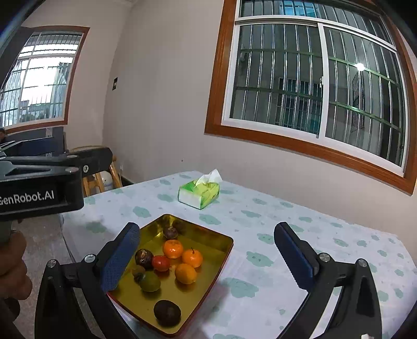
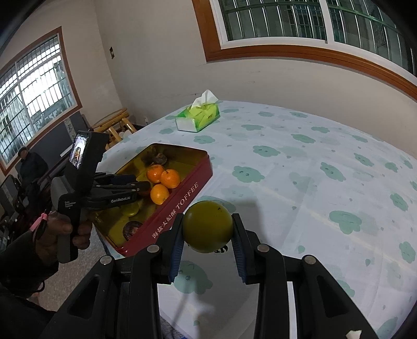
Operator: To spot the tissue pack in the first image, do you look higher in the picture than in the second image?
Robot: No.
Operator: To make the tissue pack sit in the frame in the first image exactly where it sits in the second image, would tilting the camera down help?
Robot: Yes.
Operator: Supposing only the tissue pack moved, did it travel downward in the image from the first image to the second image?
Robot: No.
